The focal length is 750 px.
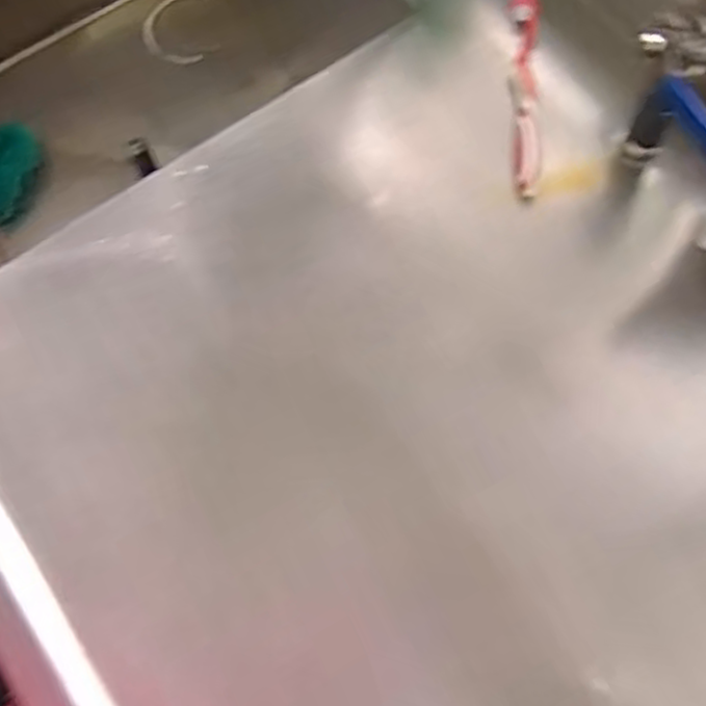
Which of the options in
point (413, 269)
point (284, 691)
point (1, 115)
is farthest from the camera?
point (1, 115)

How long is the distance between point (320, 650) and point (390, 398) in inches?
5.98

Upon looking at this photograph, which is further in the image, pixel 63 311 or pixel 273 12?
pixel 273 12

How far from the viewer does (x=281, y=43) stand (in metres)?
0.972

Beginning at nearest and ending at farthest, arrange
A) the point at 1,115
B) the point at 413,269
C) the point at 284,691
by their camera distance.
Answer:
the point at 284,691, the point at 413,269, the point at 1,115

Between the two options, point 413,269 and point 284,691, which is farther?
point 413,269

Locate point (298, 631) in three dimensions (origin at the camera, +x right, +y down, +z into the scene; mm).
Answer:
(-30, 162, 462)

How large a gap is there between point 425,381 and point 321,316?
3.21 inches

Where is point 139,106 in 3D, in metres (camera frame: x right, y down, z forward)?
(-0.273, -0.318, 0.975)

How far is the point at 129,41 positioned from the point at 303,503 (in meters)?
0.761

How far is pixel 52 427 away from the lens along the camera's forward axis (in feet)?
1.640

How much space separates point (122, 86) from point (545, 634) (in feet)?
2.772

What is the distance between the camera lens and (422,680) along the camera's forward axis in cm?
44.9

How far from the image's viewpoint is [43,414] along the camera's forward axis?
1.645 ft

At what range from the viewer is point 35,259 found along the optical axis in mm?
545

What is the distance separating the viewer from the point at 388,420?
482 millimetres

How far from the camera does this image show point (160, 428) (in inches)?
19.69

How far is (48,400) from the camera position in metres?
0.504

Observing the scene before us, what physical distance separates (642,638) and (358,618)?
17.4 centimetres

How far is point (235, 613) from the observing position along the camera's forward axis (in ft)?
1.533

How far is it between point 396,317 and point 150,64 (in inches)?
26.14

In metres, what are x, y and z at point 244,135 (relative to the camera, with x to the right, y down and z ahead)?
(-0.079, -0.160, 0.551)

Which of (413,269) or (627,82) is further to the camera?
(627,82)
